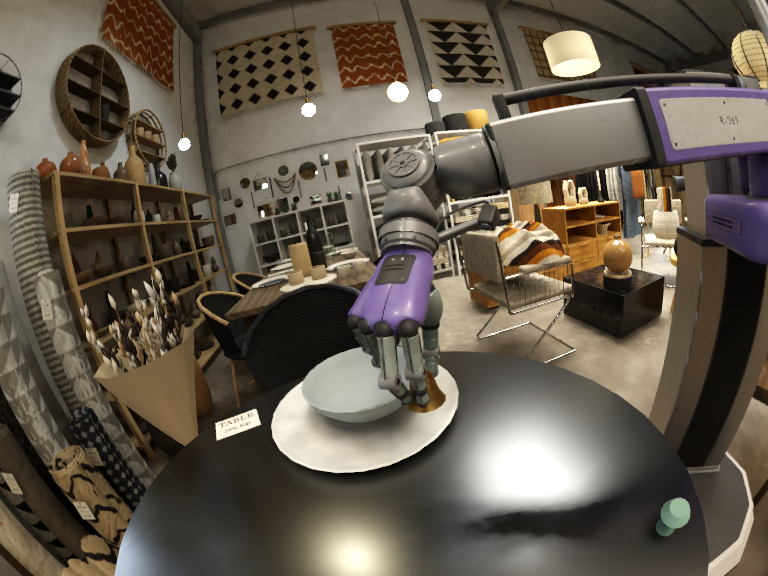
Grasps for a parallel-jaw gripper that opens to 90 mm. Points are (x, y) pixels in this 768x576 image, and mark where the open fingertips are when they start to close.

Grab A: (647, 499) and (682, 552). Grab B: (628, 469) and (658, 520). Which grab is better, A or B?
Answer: A

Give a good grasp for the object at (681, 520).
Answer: [[649, 510], [685, 537]]

